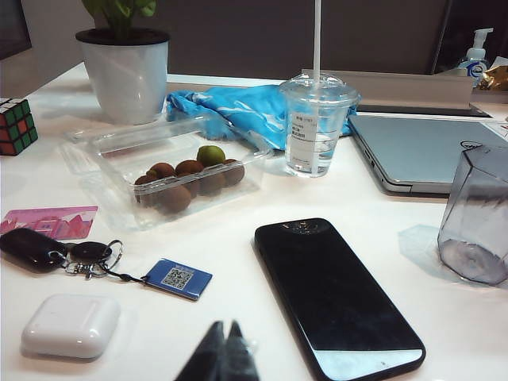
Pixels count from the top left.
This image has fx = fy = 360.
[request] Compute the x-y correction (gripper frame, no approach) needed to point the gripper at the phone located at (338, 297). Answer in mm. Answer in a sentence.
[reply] To line the gripper up with the phone located at (338, 297) in its own frame, it should move 69 mm right and 131 mm down.
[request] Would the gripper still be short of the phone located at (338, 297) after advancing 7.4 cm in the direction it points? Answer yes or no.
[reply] yes
